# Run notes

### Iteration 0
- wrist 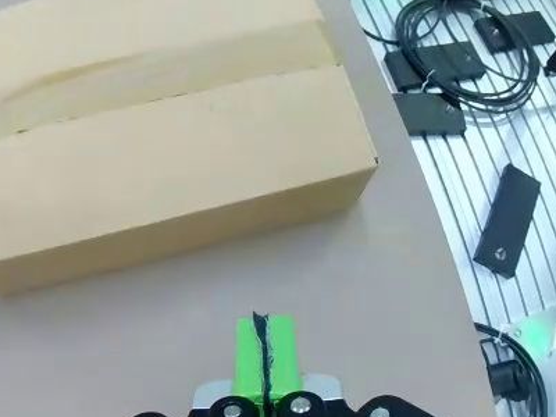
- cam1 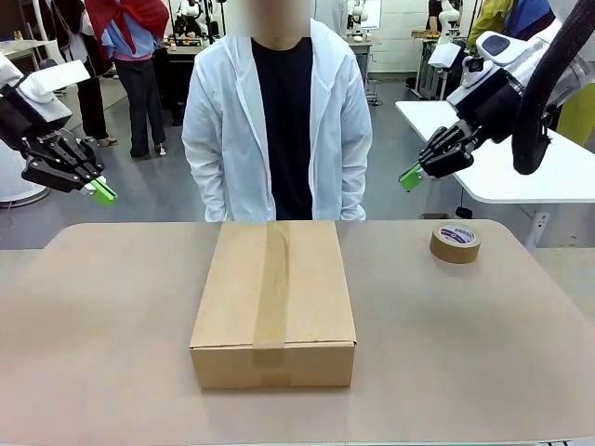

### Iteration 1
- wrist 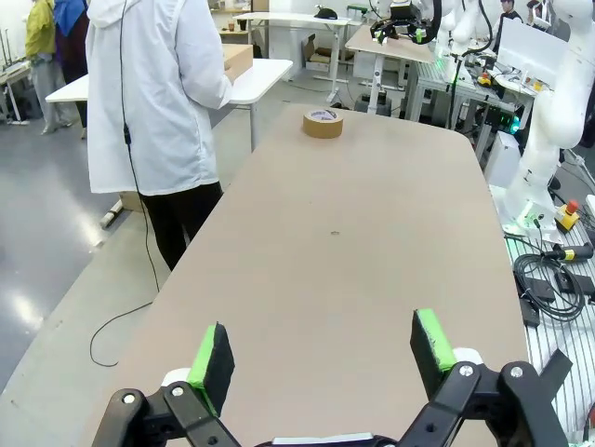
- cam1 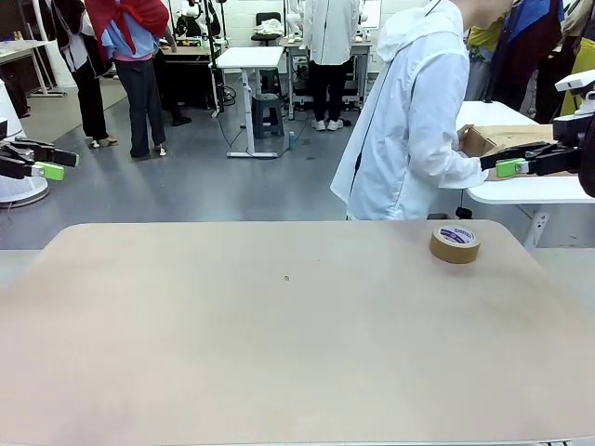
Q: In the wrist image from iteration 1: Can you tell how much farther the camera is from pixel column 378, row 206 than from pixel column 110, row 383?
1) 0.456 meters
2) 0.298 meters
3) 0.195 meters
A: 2) 0.298 meters
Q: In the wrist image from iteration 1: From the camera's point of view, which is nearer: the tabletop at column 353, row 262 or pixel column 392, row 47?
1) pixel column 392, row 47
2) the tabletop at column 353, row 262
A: 2) the tabletop at column 353, row 262
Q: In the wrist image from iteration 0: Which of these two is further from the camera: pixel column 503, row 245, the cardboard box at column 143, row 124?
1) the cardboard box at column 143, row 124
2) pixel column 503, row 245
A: 2) pixel column 503, row 245
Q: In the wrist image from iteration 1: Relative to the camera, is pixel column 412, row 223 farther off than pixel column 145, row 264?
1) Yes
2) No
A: 2) No
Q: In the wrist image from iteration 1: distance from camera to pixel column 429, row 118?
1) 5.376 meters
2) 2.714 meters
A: 2) 2.714 meters
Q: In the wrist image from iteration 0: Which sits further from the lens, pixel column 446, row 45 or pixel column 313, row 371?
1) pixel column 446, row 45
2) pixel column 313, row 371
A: 1) pixel column 446, row 45
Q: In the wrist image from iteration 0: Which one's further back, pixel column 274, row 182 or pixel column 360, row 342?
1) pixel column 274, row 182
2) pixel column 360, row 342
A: 2) pixel column 360, row 342
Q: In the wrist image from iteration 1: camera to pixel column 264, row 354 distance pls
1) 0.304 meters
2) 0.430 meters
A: 2) 0.430 meters
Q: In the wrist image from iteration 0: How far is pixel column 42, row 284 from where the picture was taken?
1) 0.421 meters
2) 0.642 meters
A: 1) 0.421 meters
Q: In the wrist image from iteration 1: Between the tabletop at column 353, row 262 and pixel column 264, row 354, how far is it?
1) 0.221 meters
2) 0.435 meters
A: 1) 0.221 meters
